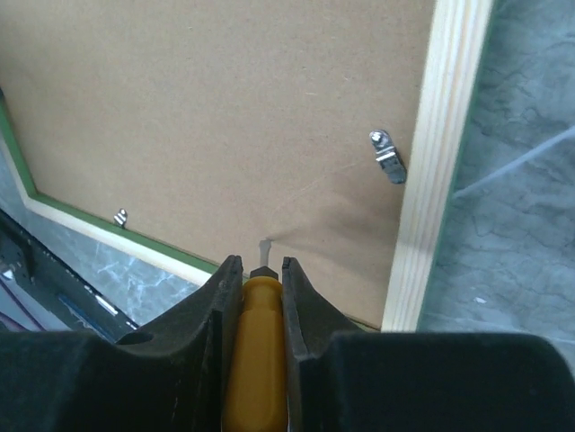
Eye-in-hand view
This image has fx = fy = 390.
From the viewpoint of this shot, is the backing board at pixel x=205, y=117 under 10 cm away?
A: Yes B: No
B

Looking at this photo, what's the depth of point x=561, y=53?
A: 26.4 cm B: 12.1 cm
B

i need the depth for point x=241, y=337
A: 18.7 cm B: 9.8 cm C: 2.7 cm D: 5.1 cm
B

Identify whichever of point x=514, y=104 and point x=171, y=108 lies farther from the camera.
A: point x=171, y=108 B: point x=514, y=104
A

